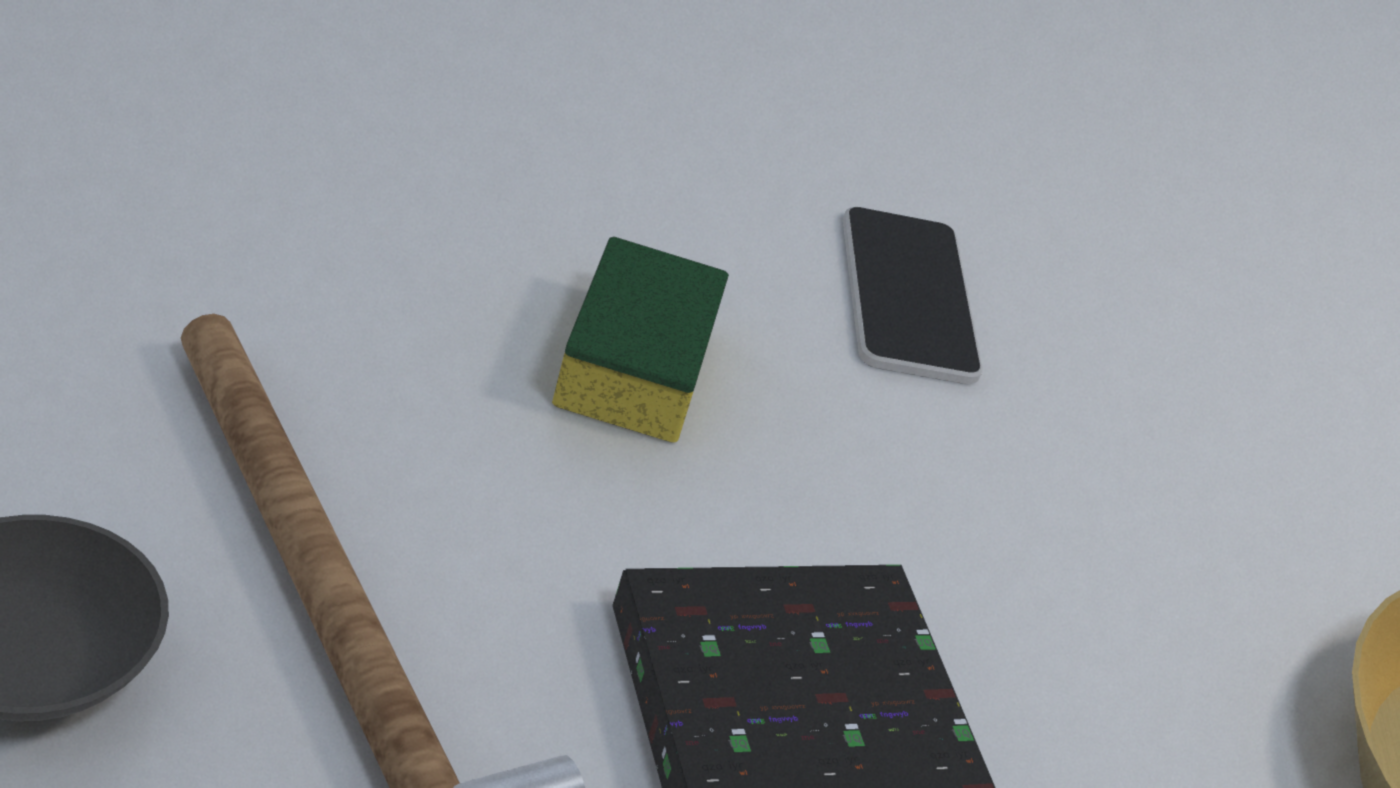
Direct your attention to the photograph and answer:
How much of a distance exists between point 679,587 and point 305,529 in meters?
0.16

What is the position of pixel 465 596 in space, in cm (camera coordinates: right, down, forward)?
(-10.3, 8.9, 84.5)

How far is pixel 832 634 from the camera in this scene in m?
0.85

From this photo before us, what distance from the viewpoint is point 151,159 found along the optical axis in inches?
40.43

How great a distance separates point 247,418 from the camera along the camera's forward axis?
33.89 inches

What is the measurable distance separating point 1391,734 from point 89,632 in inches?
23.39

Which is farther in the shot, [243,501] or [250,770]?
[243,501]

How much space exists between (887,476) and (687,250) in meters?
0.19

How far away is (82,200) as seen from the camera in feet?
3.24

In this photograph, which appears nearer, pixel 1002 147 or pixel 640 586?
pixel 640 586

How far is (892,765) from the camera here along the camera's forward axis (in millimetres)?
797

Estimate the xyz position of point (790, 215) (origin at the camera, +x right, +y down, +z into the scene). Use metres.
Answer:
(0.053, -0.105, 1.131)

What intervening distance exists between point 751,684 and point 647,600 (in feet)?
0.20

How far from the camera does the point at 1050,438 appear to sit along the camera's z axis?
1029mm

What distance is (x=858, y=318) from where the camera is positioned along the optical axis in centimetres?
105.8

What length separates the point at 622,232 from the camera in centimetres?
107.9

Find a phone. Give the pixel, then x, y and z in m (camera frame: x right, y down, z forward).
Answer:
[910,296], at (0.119, -0.055, 1.083)

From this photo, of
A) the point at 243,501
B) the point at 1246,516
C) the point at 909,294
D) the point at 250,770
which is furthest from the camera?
the point at 909,294
